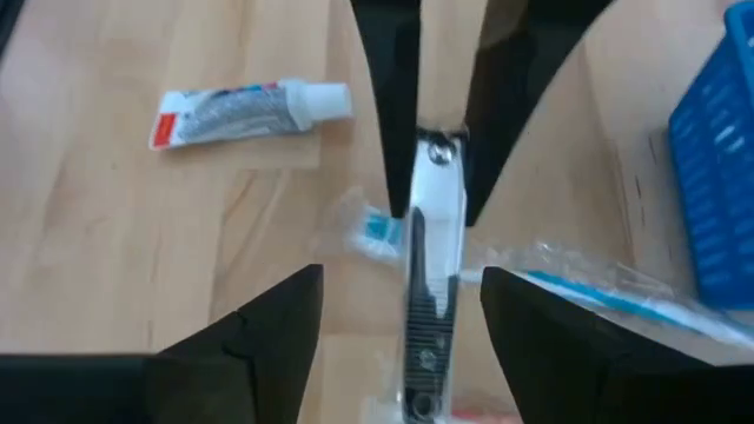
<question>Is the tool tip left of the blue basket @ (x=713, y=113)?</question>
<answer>yep</answer>
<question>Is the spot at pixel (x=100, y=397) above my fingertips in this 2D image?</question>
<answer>nope</answer>
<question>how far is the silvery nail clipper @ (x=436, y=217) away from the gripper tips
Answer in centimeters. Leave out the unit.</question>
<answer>2.0</answer>
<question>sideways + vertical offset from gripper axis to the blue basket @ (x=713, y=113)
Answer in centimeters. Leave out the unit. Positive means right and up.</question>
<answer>[11.8, 4.1]</answer>
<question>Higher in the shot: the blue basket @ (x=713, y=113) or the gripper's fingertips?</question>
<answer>the blue basket @ (x=713, y=113)</answer>
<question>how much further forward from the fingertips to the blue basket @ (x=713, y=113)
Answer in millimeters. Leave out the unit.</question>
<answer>53</answer>
